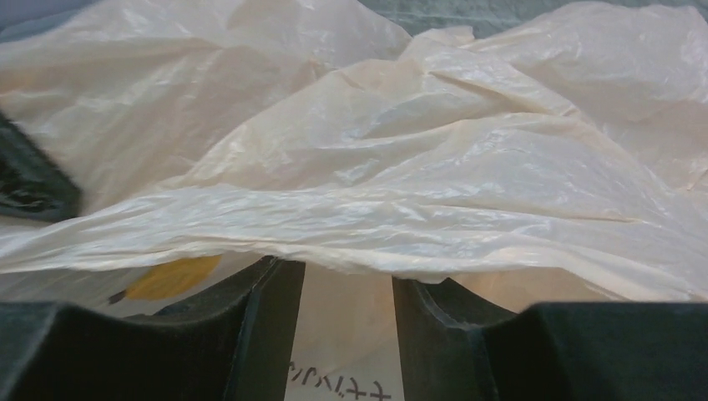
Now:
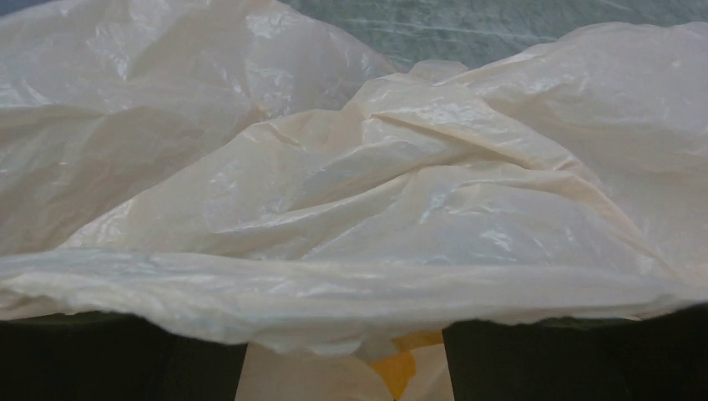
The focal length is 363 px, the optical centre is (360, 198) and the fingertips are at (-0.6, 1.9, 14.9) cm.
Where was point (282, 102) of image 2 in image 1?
[328, 54]
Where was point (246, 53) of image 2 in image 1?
[297, 19]
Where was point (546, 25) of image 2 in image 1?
[528, 11]
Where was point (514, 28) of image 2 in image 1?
[501, 15]
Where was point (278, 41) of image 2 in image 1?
[321, 10]
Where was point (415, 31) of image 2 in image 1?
[415, 18]
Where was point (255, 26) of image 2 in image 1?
[301, 0]
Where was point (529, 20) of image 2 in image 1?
[514, 7]
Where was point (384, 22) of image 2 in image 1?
[388, 13]
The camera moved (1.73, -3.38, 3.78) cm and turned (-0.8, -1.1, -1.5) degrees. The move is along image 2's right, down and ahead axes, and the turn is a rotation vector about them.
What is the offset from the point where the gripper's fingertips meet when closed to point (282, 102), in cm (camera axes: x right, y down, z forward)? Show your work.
In image 1: (328, 54)
Lens distortion: small
With the camera's turn undone = (328, 54) rotated by (0.8, 1.1, 1.5) degrees = (339, 48)
Parallax in x = 339 - 282 = 57 px
Pixels from centre = 339 - 360 = -21 px
Depth = (focal length * move right - pixels from centre * move ahead) / parallax = (363 * 1.73 - (-21) * 3.78) / 57 = (627.99 - (-79.38)) / 57 = 707.37 / 57 = 12.4 cm
Right of the camera = (x - centre x) * depth / focal length = (282 - 360) * 12.4 / 363 = -2.7 cm
Down from the camera = (y - centre y) * depth / focal length = (102 - 198) * 12.4 / 363 = -3.3 cm
From the fingertips = (right, down, depth) - fingertips = (-2.7, -3.3, 12.4) - (-0.6, 1.9, 14.9) = (-2.1, -5.2, -2.5) cm
Between the fingers? no
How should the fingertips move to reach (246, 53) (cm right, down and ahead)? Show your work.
In image 1: (297, 19)
Lens distortion: small
With the camera's turn undone = (297, 19) rotated by (0.8, 1.1, 1.5) degrees = (309, 12)
Parallax in x = 309 - 246 = 63 px
Pixels from centre = 309 - 360 = -51 px
Depth = (focal length * move right - pixels from centre * move ahead) / parallax = (363 * 1.73 - (-51) * 3.78) / 63 = (627.99 - (-192.78)) / 63 = 820.77 / 63 = 13.0 cm
Right of the camera = (x - centre x) * depth / focal length = (246 - 360) * 13.0 / 363 = -4.1 cm
Down from the camera = (y - centre y) * depth / focal length = (53 - 198) * 13.0 / 363 = -5.2 cm
From the fingertips = (right, down, depth) - fingertips = (-4.1, -5.2, 13.0) - (-0.6, 1.9, 14.9) = (-3.5, -7.1, -1.9) cm
Between the fingers? no
